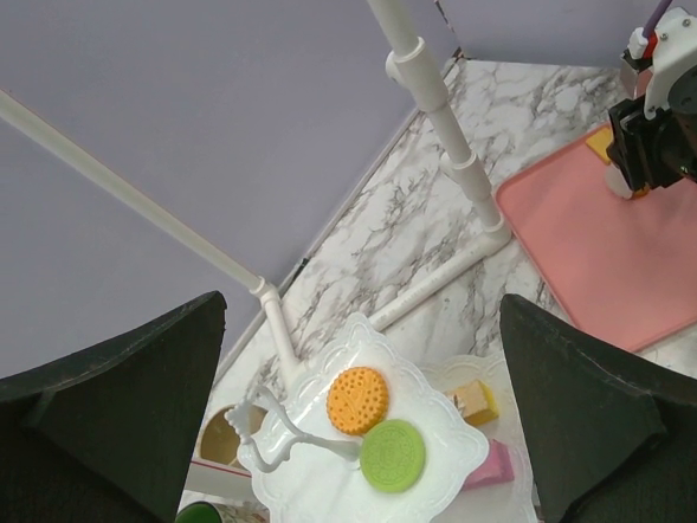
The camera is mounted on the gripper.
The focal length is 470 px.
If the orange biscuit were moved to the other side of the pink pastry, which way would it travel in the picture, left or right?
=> right
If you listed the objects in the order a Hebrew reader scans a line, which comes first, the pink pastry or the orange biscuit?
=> the pink pastry
